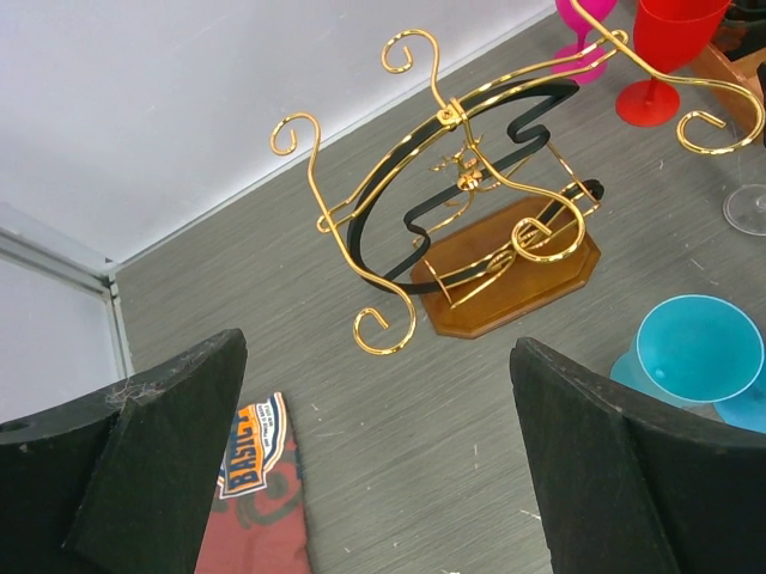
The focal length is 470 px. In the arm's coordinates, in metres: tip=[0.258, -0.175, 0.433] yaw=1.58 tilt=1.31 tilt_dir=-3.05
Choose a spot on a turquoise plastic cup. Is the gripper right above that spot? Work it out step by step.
Turquoise plastic cup: at (695, 353)
Spot straight below the gripper: (487, 450)
Gap right in the image ≈ 0.197 m
Gap up in the image ≈ 0.070 m
Image right, in the arm's axes = (cos(yaw), sin(yaw)) = (cos(1.58), sin(1.58)) = (-0.009, 1.000)
Image up, in the arm's axes = (-sin(yaw), cos(yaw)) = (-1.000, -0.009)
Move = gap right * image right + gap up * image up = 0.197 * (-0.009, 1.000) + 0.070 * (-1.000, -0.009) = (-0.072, 0.196) m
Target = tip + move = (0.258, -0.175) + (-0.072, 0.196) = (0.186, 0.021) m
Distance to move = sqrt((-0.072)^2 + 0.196^2) = 0.209 m
Lined up (within 0.02 m)? 0.209 >= 0.02, so no
